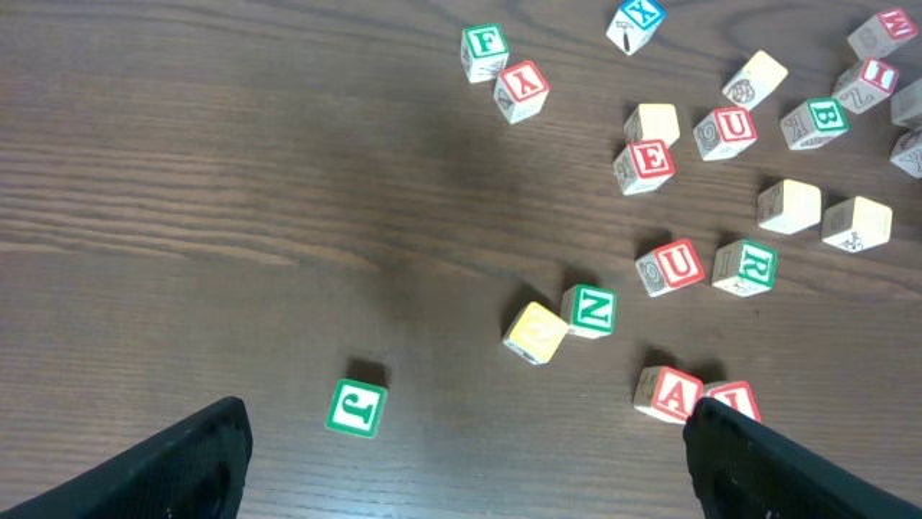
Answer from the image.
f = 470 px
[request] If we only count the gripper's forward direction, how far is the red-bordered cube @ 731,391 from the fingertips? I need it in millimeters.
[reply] 169
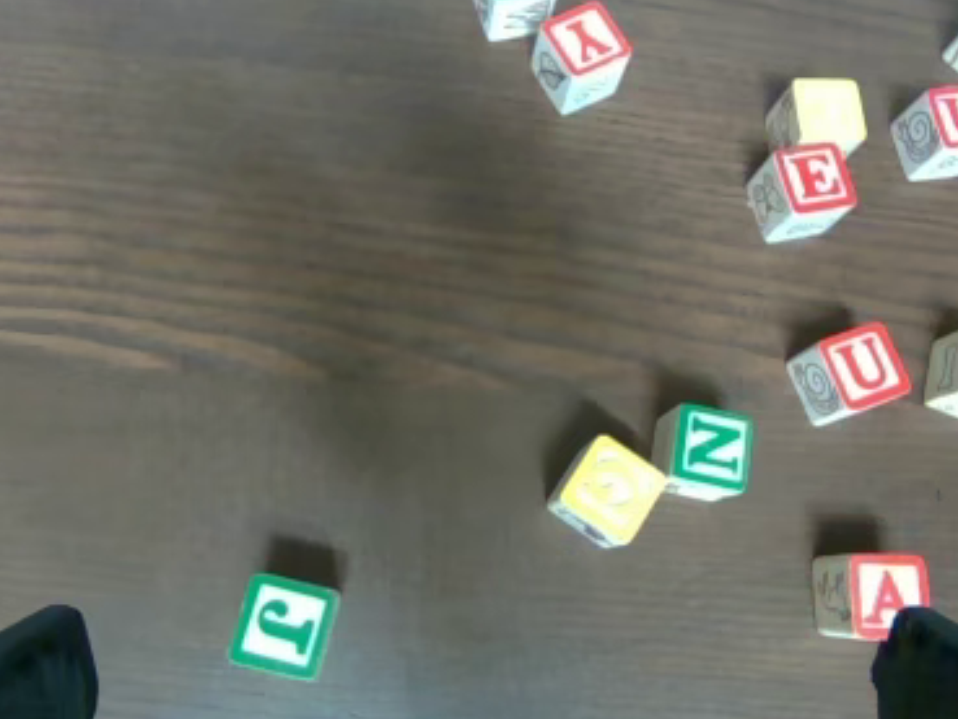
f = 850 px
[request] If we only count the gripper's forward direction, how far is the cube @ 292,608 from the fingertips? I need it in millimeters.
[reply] 149
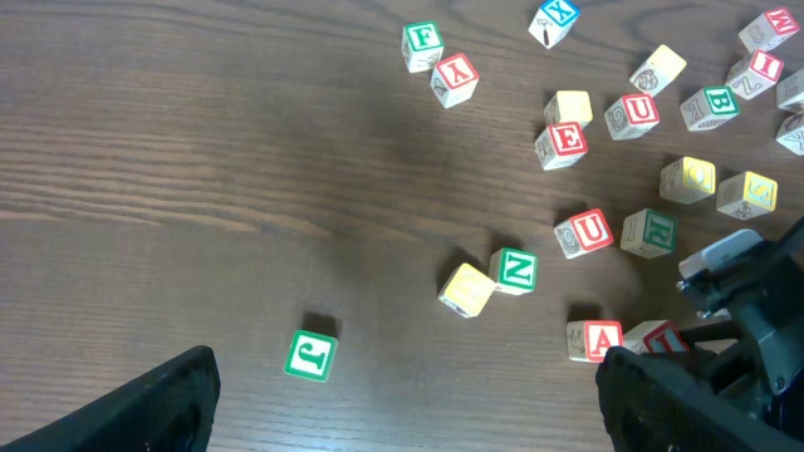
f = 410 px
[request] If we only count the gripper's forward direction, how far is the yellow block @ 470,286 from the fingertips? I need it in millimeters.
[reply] 186
